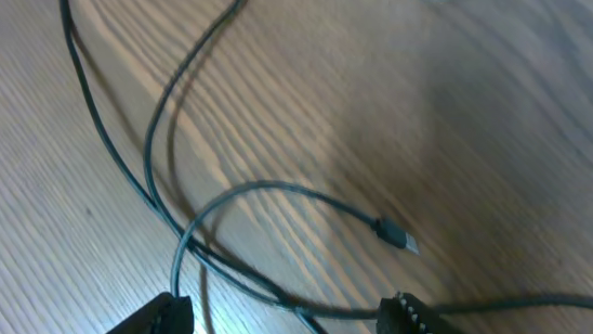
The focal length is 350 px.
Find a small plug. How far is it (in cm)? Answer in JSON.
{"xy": [390, 232], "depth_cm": 22.6}
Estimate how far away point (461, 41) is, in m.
0.25
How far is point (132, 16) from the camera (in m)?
0.26
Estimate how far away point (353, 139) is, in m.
0.24
